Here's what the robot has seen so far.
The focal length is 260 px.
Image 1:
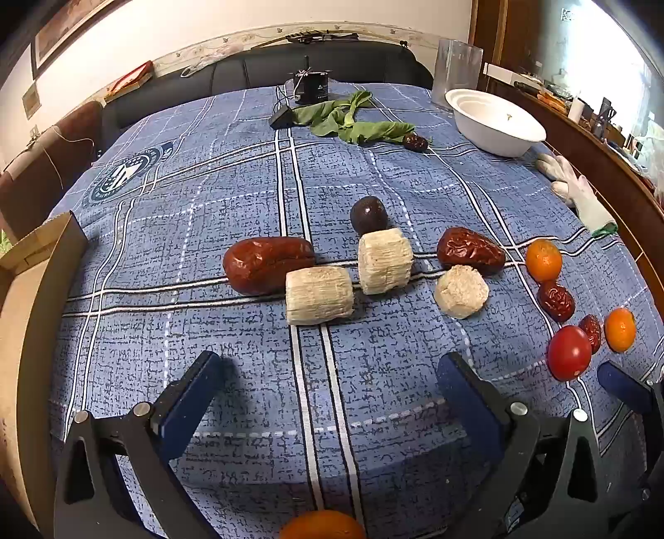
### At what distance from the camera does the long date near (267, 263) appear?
approx. 12.0 centimetres

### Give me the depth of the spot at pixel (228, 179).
approx. 19.9 centimetres

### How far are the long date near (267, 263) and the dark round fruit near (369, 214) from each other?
approx. 6.7 centimetres

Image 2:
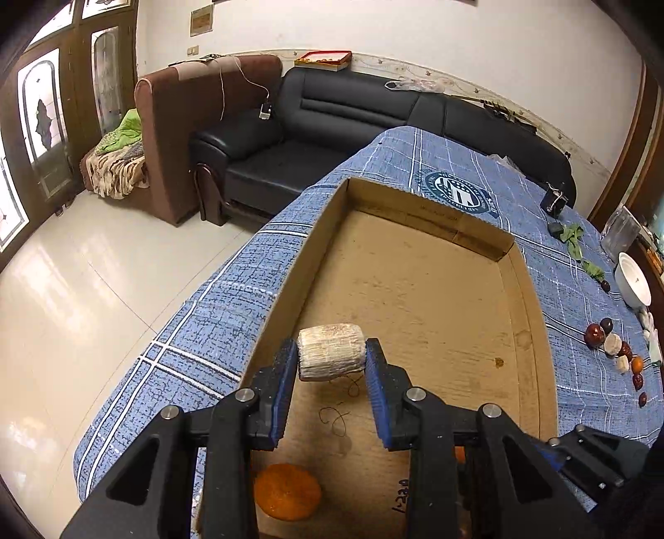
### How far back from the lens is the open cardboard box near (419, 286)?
approx. 21.0 centimetres

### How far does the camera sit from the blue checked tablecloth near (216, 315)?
approx. 16.7 centimetres

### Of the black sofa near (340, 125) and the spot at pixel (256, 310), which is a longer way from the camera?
the black sofa near (340, 125)

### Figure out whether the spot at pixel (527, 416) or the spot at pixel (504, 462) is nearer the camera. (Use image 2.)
the spot at pixel (504, 462)

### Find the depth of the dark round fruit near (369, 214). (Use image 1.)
approx. 14.7 centimetres

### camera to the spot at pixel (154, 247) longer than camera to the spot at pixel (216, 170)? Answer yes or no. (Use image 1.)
no

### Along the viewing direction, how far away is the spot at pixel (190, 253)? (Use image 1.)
approx. 15.1 centimetres

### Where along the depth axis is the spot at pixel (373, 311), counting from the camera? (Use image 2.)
approx. 18.7 centimetres

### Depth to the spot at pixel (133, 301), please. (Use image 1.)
approx. 12.8 centimetres

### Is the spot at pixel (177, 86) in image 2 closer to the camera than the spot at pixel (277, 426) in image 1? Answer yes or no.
no

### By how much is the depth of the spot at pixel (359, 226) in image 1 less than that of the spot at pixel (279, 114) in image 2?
110.1 centimetres

